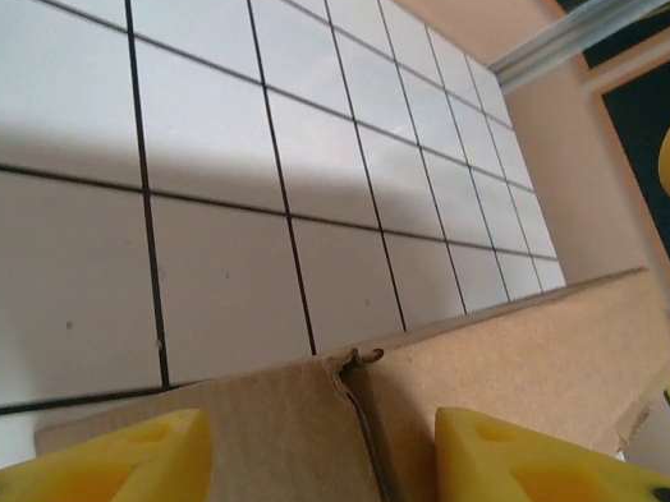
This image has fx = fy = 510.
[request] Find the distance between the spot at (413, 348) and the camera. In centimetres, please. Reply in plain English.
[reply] The photo places the spot at (413, 348) at a depth of 9.8 centimetres.
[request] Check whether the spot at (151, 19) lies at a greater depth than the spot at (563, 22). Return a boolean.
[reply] False
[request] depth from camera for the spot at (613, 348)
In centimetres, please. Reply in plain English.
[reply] The spot at (613, 348) lies at roughly 19.0 centimetres from the camera.
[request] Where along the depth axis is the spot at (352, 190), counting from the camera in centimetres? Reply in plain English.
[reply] The camera is separated from the spot at (352, 190) by 39.3 centimetres.
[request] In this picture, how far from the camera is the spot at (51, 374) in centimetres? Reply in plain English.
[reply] The depth of the spot at (51, 374) is 19.5 centimetres.
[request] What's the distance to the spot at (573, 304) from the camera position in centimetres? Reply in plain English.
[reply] The photo places the spot at (573, 304) at a depth of 17.3 centimetres.
